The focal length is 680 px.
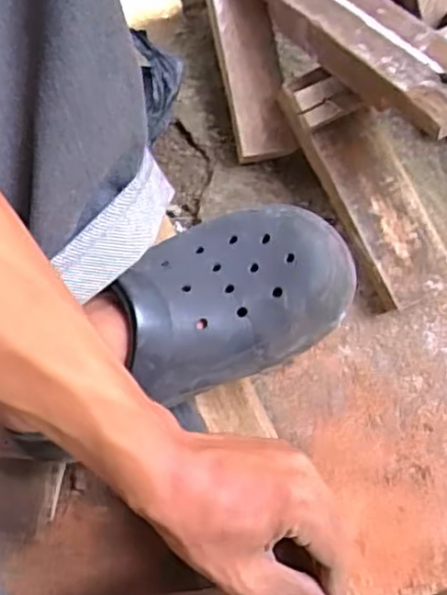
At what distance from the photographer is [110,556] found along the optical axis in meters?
0.560

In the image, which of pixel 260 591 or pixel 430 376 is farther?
pixel 430 376

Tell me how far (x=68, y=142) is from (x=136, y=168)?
0.206 ft

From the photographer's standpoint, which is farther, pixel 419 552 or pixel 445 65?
pixel 419 552

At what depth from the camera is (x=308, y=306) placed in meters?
0.442

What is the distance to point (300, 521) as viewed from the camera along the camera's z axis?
343 mm

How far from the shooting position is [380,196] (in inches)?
23.24

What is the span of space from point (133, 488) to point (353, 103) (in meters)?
0.391

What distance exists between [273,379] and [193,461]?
0.258m

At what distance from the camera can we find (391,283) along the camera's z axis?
58.9 centimetres

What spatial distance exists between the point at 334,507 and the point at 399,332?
27.6 centimetres

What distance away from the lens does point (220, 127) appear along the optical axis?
667mm

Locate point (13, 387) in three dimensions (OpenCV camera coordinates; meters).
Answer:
(-0.088, 0.038, 0.280)

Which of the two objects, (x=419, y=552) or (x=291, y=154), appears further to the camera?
(x=291, y=154)

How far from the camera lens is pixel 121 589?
550 millimetres

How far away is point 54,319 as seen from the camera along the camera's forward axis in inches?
10.98

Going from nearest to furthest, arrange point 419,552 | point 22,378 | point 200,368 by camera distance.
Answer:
point 22,378 → point 200,368 → point 419,552

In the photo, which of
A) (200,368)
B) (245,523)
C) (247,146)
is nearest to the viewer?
(245,523)

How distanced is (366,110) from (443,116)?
0.346 ft

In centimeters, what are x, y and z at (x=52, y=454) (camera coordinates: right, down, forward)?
(-12.2, 11.2, 47.8)

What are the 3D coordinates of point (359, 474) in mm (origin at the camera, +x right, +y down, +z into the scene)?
(116, 151, 581)

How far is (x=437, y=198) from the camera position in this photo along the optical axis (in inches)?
25.84

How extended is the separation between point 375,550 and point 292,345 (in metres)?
0.223
